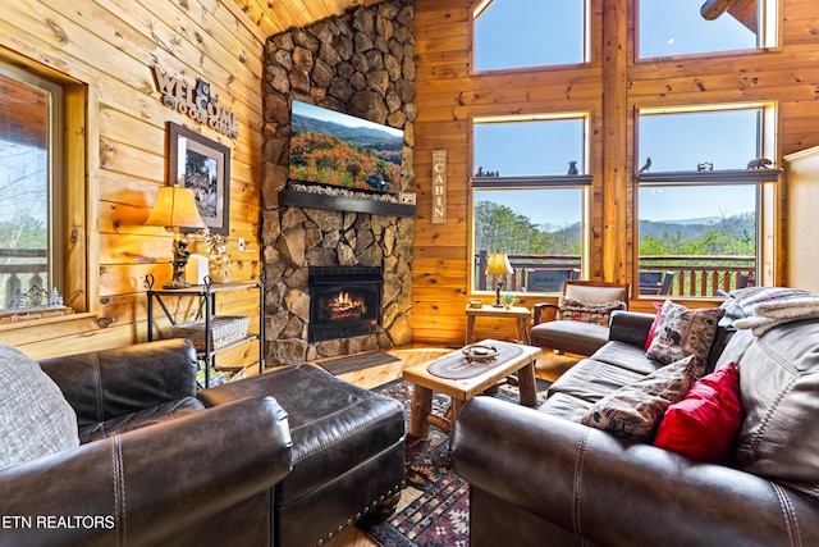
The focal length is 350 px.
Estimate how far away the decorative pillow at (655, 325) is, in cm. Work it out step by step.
Endpoints: (658, 301), (648, 349)
Physical size ≈ 33.5 cm
Apparent size = sqrt((658 - 648)^2 + (349 - 301)^2) = 49 px
Depth = focal length * physical size / apparent size = 350 * 33.5 / 49 = 239.3 cm
